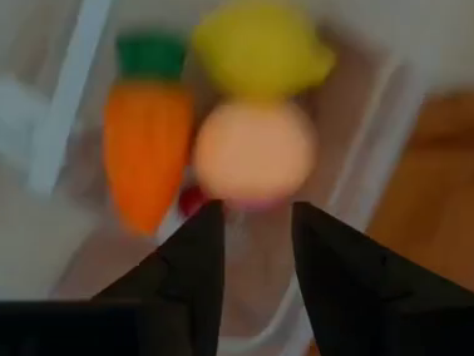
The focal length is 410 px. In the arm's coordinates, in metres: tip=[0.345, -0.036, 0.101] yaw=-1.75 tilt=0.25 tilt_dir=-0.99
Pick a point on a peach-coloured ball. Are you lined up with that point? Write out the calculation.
Peach-coloured ball: at (253, 151)
Going straight down, the gripper lands at: (218, 171)
Offset right in the picture ≈ 0.015 m
Offset up in the picture ≈ 0.009 m
Picture right, in the arm's axes = (cos(yaw), sin(yaw)) = (cos(-1.75), sin(-1.75)) = (-0.178, -0.984)
Picture up, in the arm's axes = (-sin(yaw), cos(yaw)) = (0.984, -0.178)
Move = offset right × picture right + offset up × picture up = 0.015 × (-0.178, -0.984) + 0.009 × (0.984, -0.178) = (0.006, -0.016) m
Target = tip + move = (0.345, -0.036) + (0.006, -0.016) = (0.351, -0.052) m
Length of the move = √(0.006² + (-0.016)²) = 0.017 m
Lined up (within 0.02 m)? 0.017 < 0.02, so yes
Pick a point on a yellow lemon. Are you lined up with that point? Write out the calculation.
Yellow lemon: at (260, 47)
Going straight down, the gripper lands at: (218, 171)
Offset right in the picture ≈ 0.018 m
Offset up in the picture ≈ 0.052 m
Picture right, in the arm's axes = (cos(yaw), sin(yaw)) = (cos(-1.75), sin(-1.75)) = (-0.178, -0.984)
Picture up, in the arm's axes = (-sin(yaw), cos(yaw)) = (0.984, -0.178)
Move = offset right × picture right + offset up × picture up = 0.018 × (-0.178, -0.984) + 0.052 × (0.984, -0.178) = (0.048, -0.027) m
Target = tip + move = (0.345, -0.036) + (0.048, -0.027) = (0.393, -0.063) m
Length of the move = √(0.048² + (-0.027)²) = 0.055 m
Lined up (within 0.02 m)? 0.055 ≥ 0.02, so no
